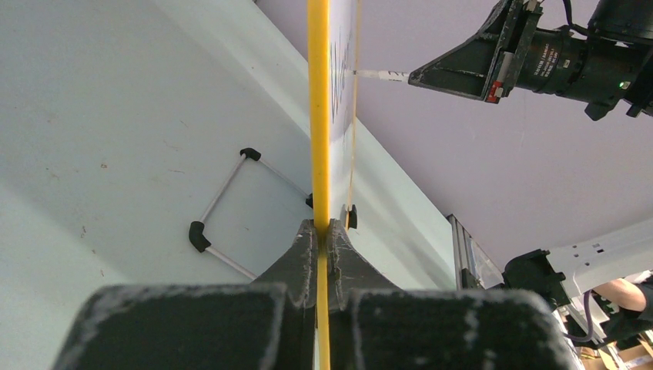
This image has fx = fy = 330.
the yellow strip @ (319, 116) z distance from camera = 4.5in
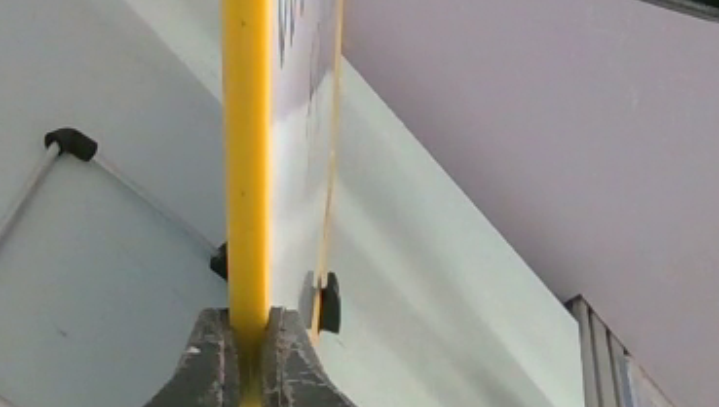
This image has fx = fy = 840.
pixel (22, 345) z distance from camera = 11.2in
